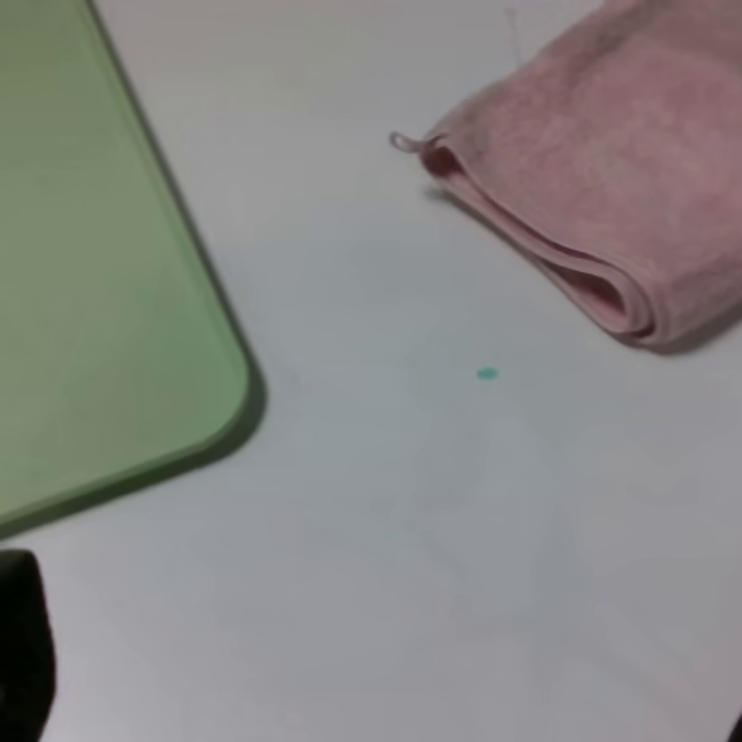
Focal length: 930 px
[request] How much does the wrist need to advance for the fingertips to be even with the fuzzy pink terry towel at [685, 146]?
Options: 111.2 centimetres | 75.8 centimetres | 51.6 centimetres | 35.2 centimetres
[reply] 35.2 centimetres
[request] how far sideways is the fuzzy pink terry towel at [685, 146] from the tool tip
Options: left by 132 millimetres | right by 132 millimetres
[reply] right by 132 millimetres
